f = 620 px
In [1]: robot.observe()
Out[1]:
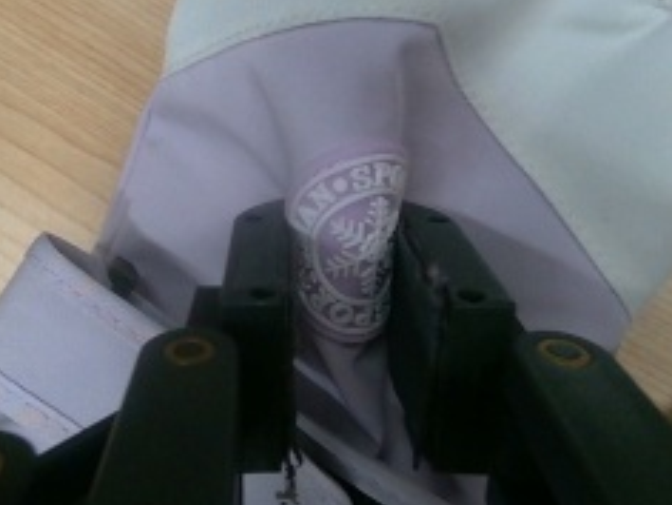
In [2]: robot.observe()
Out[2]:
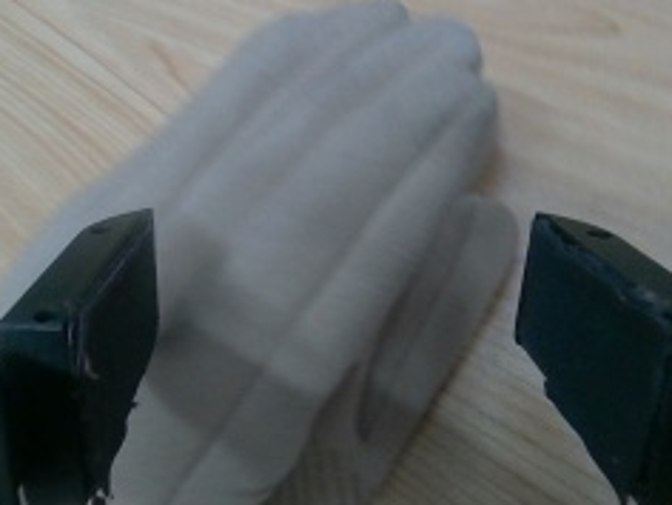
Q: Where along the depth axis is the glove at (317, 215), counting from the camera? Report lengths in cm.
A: Roughly 10.7cm from the viewpoint.
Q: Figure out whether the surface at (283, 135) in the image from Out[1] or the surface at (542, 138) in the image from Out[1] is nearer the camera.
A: It looks like the surface at (283, 135) in the image from Out[1] is nearer.
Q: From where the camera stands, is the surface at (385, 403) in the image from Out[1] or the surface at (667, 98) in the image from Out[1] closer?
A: Should be the surface at (385, 403) in the image from Out[1].
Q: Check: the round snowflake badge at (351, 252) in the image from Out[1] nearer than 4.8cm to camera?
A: no
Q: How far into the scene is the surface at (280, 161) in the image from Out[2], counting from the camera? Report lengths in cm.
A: Its depth is about 12.4cm.
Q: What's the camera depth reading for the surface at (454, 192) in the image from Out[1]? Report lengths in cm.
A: It's about 14.1cm away.
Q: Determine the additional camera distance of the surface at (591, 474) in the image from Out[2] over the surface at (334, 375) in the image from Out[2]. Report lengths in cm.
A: 2.5cm behind.
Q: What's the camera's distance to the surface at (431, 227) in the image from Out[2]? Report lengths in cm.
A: 11.2cm.
